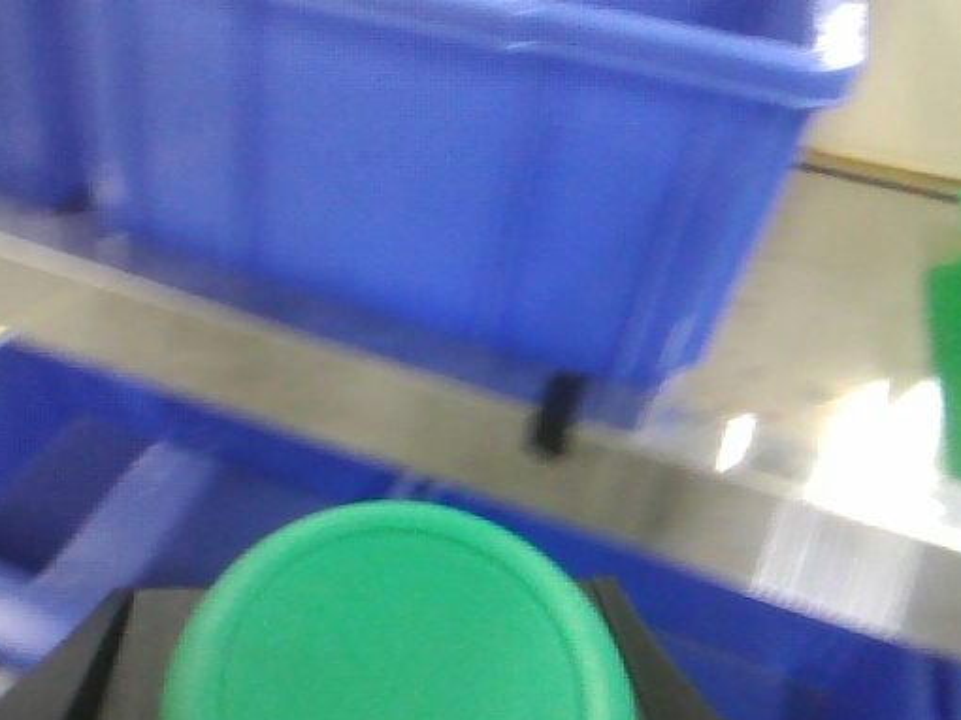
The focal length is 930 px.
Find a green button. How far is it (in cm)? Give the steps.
Position in the image: (400, 702)
Edges: (162, 703), (634, 703)
Size in pixels = 634 - 162 = 472 px
Actual size: about 4.2 cm
Depth = focal length * actual size / size in pixels = 930 * 4.2 / 472 = 8.3 cm
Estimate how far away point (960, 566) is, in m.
0.36
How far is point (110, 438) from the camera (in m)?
1.13
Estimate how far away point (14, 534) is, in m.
1.01
